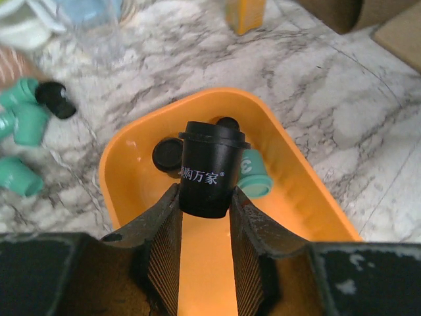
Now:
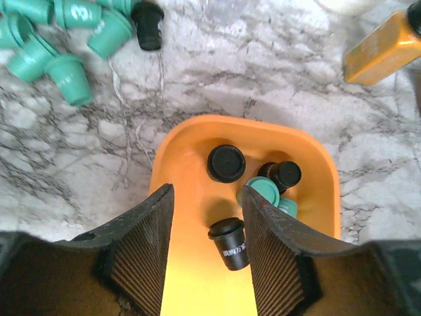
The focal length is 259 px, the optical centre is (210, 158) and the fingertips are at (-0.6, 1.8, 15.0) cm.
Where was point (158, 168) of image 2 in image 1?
[108, 195]
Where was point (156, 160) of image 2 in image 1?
[103, 190]
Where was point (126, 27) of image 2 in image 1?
[38, 111]
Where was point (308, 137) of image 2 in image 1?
[223, 89]
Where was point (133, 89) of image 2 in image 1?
[72, 153]
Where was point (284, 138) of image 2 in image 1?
[202, 104]
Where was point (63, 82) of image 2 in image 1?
[8, 182]
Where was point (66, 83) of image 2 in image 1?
[11, 181]
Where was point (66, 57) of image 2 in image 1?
[1, 161]
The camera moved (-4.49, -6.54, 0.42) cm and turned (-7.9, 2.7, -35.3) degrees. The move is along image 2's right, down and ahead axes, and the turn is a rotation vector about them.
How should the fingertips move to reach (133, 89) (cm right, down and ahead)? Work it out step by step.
In image 1: (72, 153)
Lens distortion: small
With the camera's turn undone = (72, 153) rotated by (7.9, -2.7, 35.3) degrees = (93, 31)
Shift in y = 31 - 89 = -58 px
Pixels from centre = 31 - 158 = -127 px
Depth = (focal length * move down - pixels from centre * move ahead) / shift = (259 * (-6.54) - (-127) * 0.42) / (-58) = (-1693.86 - (-53.34)) / (-58) = -1640.52 / (-58) = 28.3 cm
Right of the camera ~ -8.5 cm
Down from the camera ~ -7.7 cm
From the fingertips = (right, down, depth) - fingertips = (-8.5, -7.7, 28.3) - (-0.6, 1.8, 15.0) = (-7.9, -9.5, 13.3) cm
Between the fingers? no
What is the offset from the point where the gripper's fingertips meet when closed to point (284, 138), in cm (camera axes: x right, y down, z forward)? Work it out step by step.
In image 1: (202, 104)
Lens distortion: small
With the camera's turn undone = (202, 104) rotated by (7.9, -2.7, 35.3) degrees = (235, 70)
Shift in y = 70 - 138 = -68 px
Pixels from centre = 70 - 158 = -88 px
Depth = (focal length * move down - pixels from centre * move ahead) / shift = (259 * (-6.54) - (-88) * 0.42) / (-68) = (-1693.86 - (-36.96)) / (-68) = -1656.9 / (-68) = 24.4 cm
Right of the camera = (x - centre x) * depth / focal length = (284 - 210) * 24.4 / 259 = 7.0 cm
Down from the camera = (y - centre y) * depth / focal length = (138 - 158) * 24.4 / 259 = -1.9 cm
From the fingertips = (right, down, depth) - fingertips = (7.0, -1.9, 24.4) - (-0.6, 1.8, 15.0) = (7.6, -3.7, 9.4) cm
Between the fingers? no
